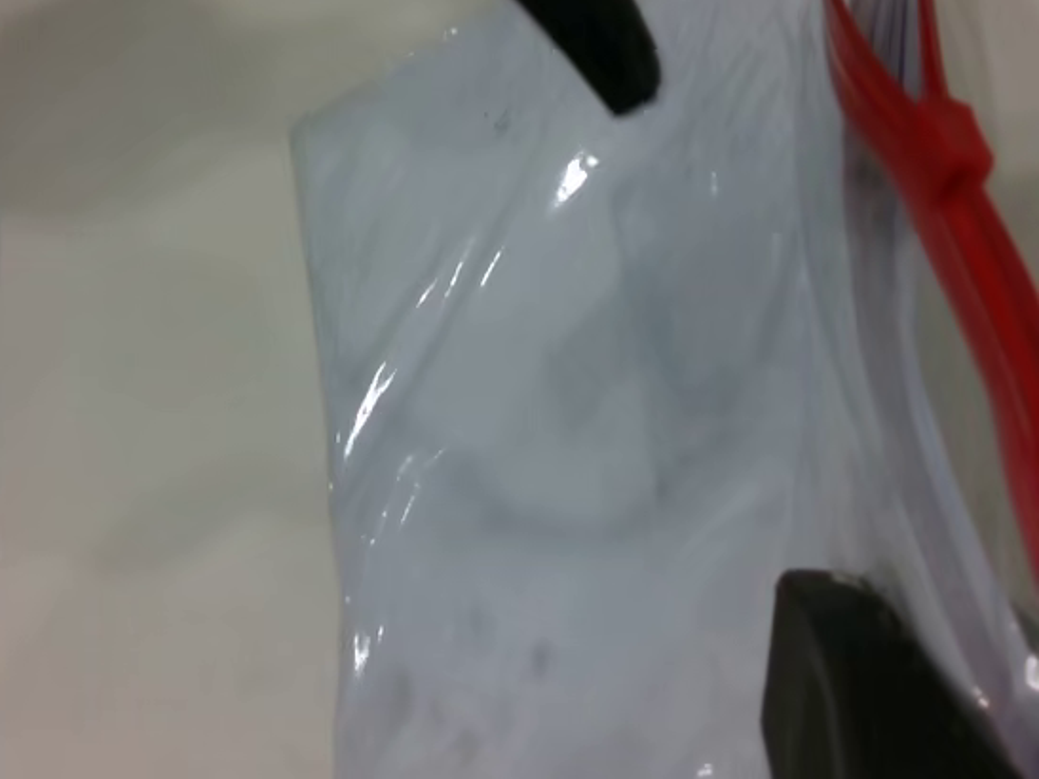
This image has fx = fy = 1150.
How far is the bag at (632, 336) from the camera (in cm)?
33.2
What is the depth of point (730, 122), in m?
0.336
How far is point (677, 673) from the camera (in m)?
0.279
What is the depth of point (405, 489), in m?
0.330
